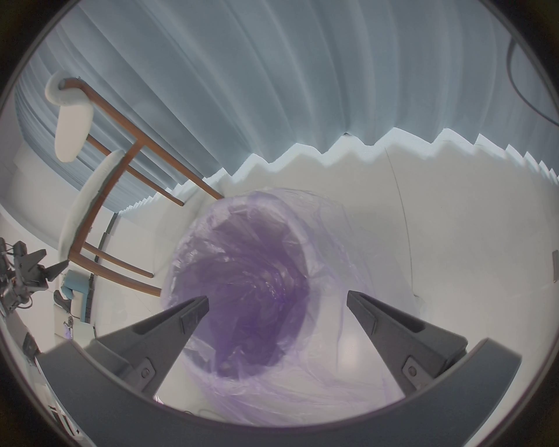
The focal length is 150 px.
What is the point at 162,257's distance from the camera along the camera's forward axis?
2.126 ft

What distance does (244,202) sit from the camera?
0.595 ft

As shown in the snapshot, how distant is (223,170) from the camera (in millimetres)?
704

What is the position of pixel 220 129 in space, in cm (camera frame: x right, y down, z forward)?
(-21.7, -34.9, 48.3)

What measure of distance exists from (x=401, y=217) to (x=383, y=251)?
0.309 feet

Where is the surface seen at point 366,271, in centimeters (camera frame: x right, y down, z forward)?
(18.6, 10.0, 28.5)

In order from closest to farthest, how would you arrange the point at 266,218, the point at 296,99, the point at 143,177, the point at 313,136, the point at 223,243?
the point at 266,218 < the point at 223,243 < the point at 296,99 < the point at 313,136 < the point at 143,177

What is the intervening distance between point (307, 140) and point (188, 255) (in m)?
0.523

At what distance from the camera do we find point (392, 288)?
0.802ft

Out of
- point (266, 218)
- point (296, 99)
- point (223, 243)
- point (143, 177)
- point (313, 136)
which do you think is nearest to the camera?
point (266, 218)

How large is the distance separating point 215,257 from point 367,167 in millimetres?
441

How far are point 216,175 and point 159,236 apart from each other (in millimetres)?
506

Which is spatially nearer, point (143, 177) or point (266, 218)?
point (266, 218)

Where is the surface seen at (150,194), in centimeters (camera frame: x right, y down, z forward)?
(-113.7, -26.2, 106.9)

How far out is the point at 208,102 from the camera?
0.400 meters

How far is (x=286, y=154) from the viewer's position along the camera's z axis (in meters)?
0.549

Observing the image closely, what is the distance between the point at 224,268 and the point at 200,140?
18.81 inches

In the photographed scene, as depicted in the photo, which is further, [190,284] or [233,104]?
[233,104]

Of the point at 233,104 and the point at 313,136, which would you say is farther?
the point at 313,136

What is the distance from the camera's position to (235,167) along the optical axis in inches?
23.87

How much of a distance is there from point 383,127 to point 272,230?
0.457 m

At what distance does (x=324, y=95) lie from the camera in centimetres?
31.1

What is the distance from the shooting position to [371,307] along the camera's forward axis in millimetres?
67
